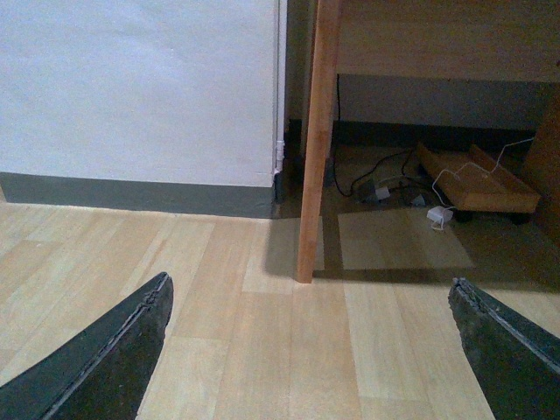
Q1. How far does the point at (x=468, y=192) lie from the point of view of this shot? Use cm. Roughly is fine.
A1. 107

Q2. Which is at a greater distance from the camera, the point at (x=157, y=382) or the point at (x=78, y=213)?
A2. point at (x=78, y=213)

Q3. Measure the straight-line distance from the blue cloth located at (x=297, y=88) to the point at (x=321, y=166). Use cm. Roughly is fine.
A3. not in frame

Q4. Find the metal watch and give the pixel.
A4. not in the image

Q5. In this image, is the wooden floor located at (x=262, y=350) over 100 cm away from the camera? (Y/N)
A5. N

